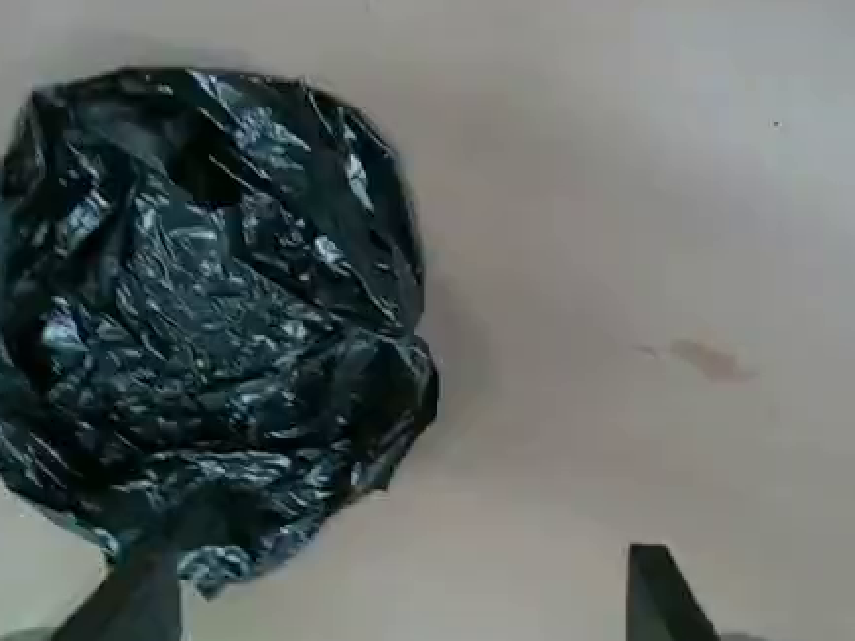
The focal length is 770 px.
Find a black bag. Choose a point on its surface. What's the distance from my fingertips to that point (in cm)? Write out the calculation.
Where the fingertips would meet: at (408, 555), depth ≈ 15.6 cm
Black bag: at (180, 277), depth ≈ 53.7 cm
Ahead = object depth - fingertip depth = 53.7 - 15.6 = 38.1 cm
Right of the fingertips ≈ -18.0 cm
Down from the fingertips ≈ -7.2 cm
Straight-line distance = √(ahead² + right² + down²) = √(38.1² + (-18.0)² + (-7.2)²) = 42.7 cm
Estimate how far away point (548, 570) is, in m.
0.697
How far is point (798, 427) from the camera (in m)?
0.661
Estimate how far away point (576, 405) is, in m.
0.627
